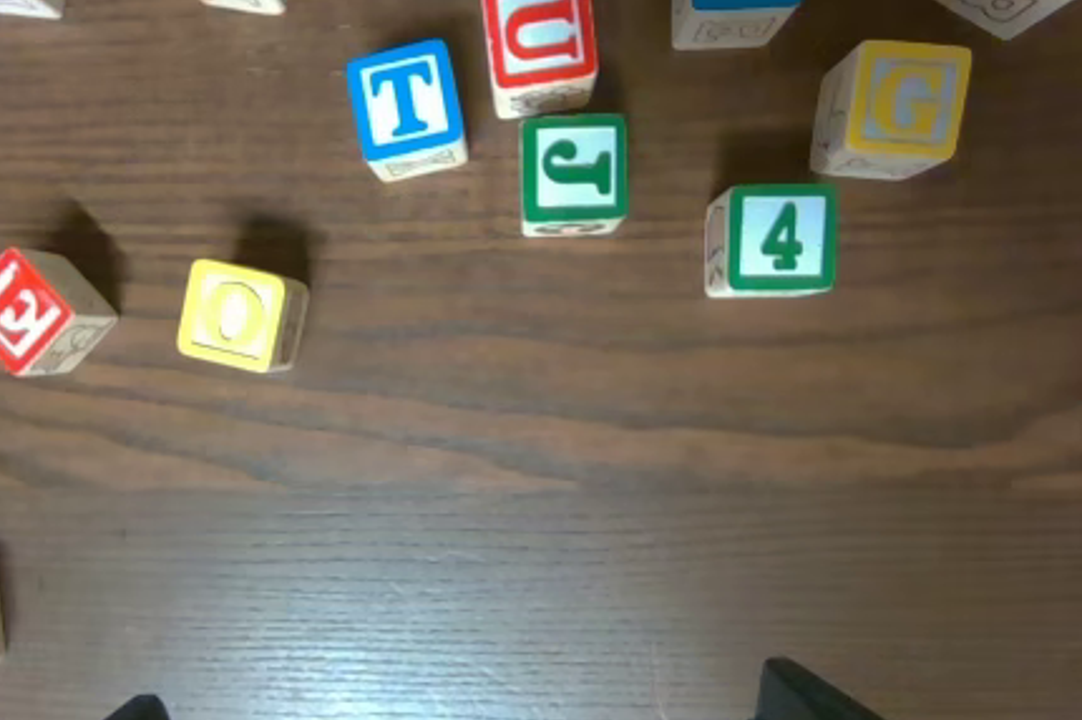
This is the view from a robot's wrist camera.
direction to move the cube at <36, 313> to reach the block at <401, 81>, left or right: right
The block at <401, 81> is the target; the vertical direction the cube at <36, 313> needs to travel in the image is up.
